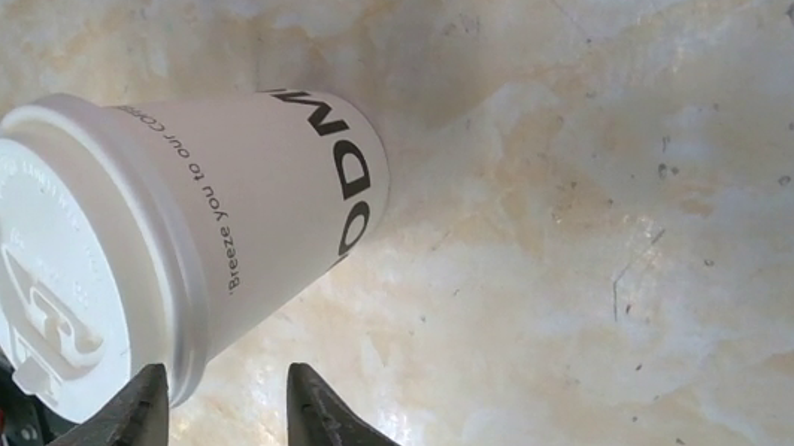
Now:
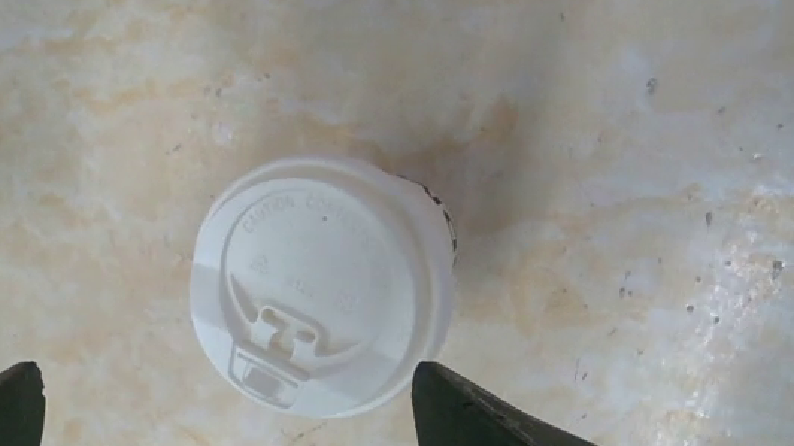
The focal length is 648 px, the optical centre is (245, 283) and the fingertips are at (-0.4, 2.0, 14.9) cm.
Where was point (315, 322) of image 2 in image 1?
[69, 313]
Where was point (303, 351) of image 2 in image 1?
[67, 344]
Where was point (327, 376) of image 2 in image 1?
[87, 377]
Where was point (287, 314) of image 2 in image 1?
[49, 300]
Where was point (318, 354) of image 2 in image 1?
[78, 350]
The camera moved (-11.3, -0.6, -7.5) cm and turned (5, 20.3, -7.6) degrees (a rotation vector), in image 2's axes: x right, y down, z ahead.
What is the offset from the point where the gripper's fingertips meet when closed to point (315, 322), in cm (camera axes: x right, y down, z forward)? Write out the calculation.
Same point in image 1: (69, 313)
Lens distortion: small
Without the rotation = (69, 313) rotated by (-5, -20.3, 7.6) degrees = (-226, 336)
Disparity in x = -226 - 315 = -541 px
Pixels from centre = -226 - 245 = -471 px
Depth = (focal length * move right - pixels from centre * move ahead) / disparity = (648 * (-11.3) - (-471) * (-7.5)) / (-541) = (-7322.4 - 3532.5) / (-541) = -10854.9 / (-541) = 20.1 cm
Right of the camera = (x - centre x) * depth / focal length = (315 - 245) * 20.1 / 648 = 2.2 cm
Down from the camera = (y - centre y) * depth / focal length = (322 - 283) * 20.1 / 648 = 1.2 cm
Offset = (right, down, depth) - fingertips = (2.2, 1.2, 20.1) - (-0.4, 2.0, 14.9) = (2.6, -0.8, 5.2) cm
Would the fingertips close on that exact spot? no
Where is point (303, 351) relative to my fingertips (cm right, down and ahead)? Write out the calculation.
Same point in image 1: (67, 344)
Lens distortion: small
Without the rotation = (67, 344) rotated by (-5, -20.3, 7.6) degrees = (-236, 373)
Disparity in x = -236 - 303 = -539 px
Pixels from centre = -236 - 245 = -481 px
Depth = (focal length * move right - pixels from centre * move ahead) / disparity = (648 * (-11.3) - (-481) * (-7.5)) / (-539) = (-7322.4 - 3607.5) / (-539) = -10929.9 / (-539) = 20.3 cm
Right of the camera = (x - centre x) * depth / focal length = (303 - 245) * 20.3 / 648 = 1.8 cm
Down from the camera = (y - centre y) * depth / focal length = (351 - 283) * 20.3 / 648 = 2.1 cm
Offset = (right, down, depth) - fingertips = (1.8, 2.1, 20.3) - (-0.4, 2.0, 14.9) = (2.2, 0.1, 5.4) cm
Would the fingertips close on that exact spot? no
